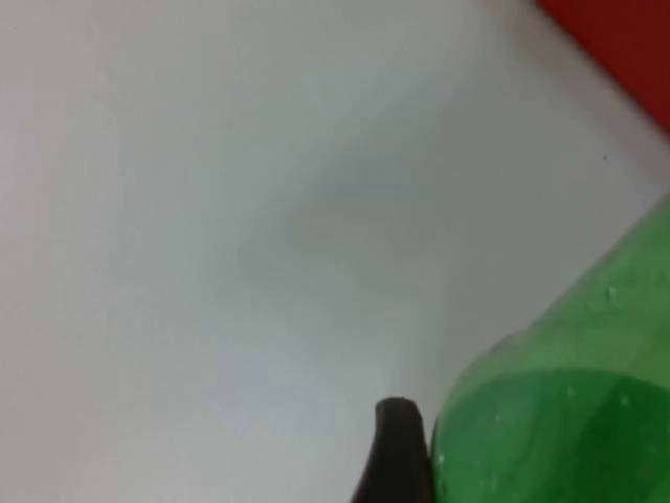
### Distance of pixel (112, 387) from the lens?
The z-distance from the camera to pixel (112, 387) is 21.1 cm.

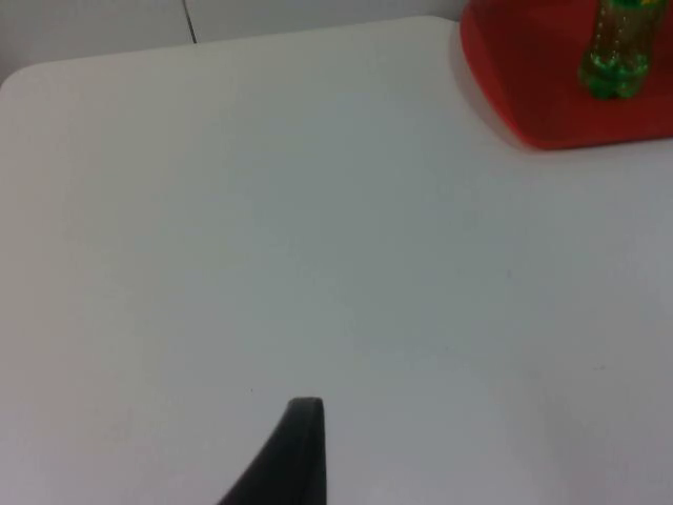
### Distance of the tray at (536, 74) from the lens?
The z-distance from the camera to the tray at (536, 74) is 65.3 cm.

